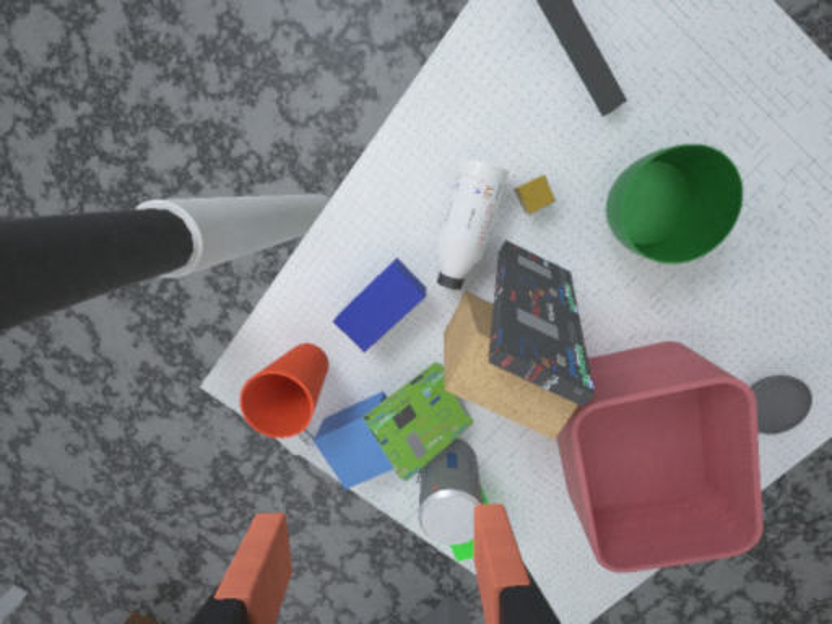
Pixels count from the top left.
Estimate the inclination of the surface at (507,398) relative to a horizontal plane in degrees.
About 0°.
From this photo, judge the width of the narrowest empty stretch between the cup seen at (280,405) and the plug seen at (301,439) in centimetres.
About 5.9 cm.
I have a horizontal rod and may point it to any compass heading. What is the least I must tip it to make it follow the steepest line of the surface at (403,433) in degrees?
About 34°.
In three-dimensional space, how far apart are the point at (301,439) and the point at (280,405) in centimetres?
About 9.5 cm.
